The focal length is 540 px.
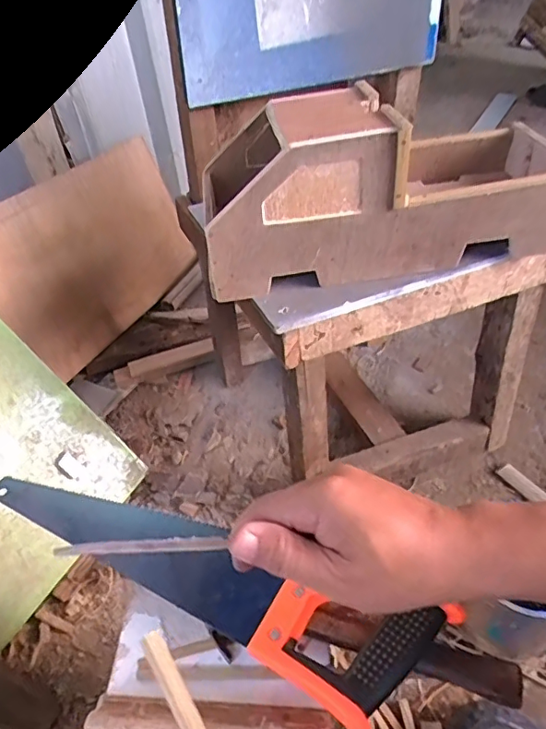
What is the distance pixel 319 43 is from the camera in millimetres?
713

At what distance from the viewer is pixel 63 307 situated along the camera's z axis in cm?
104.2

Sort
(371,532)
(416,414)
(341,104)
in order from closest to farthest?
(371,532)
(341,104)
(416,414)

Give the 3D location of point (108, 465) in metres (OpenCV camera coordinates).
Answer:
(-0.246, 0.151, 0.791)

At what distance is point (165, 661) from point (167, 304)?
104.5 cm

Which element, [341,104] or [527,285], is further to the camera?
[527,285]

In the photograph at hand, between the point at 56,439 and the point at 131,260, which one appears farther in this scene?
the point at 131,260

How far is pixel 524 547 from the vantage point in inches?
10.40

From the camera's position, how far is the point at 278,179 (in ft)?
1.723

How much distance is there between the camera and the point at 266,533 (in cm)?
27.8

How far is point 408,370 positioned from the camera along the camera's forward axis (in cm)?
103.9

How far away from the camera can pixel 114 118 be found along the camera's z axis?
1244mm

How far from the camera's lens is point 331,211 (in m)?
0.554

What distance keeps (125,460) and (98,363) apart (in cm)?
35.1

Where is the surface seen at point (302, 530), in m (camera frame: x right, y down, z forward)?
(0.016, 0.088, 0.285)

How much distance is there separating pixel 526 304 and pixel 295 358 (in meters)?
0.337

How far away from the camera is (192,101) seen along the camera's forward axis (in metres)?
0.698

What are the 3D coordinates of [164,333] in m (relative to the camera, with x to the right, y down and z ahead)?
(-0.226, -0.064, 1.111)

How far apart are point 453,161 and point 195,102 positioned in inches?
13.28

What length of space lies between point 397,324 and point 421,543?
394mm

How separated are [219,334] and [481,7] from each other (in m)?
1.905

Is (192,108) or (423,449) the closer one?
(192,108)

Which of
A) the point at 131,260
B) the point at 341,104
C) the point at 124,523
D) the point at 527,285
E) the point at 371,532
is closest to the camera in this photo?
the point at 371,532
